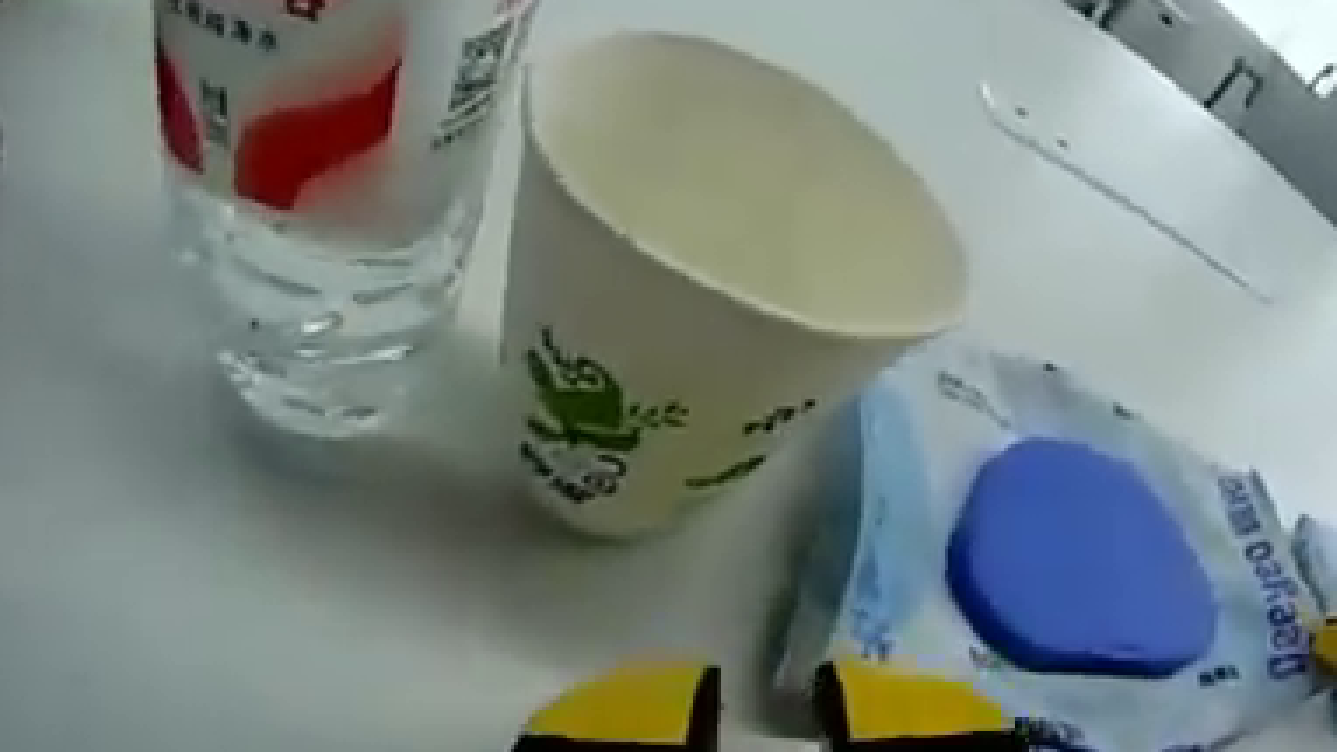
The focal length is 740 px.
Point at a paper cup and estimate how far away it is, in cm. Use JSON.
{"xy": [715, 306], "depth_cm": 8.8}
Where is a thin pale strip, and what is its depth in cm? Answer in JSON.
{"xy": [1135, 173], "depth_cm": 49.5}
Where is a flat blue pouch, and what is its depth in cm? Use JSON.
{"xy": [1086, 575], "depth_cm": 18.5}
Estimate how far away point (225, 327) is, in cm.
10.9
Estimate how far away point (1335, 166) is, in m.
1.371
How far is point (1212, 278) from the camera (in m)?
0.444
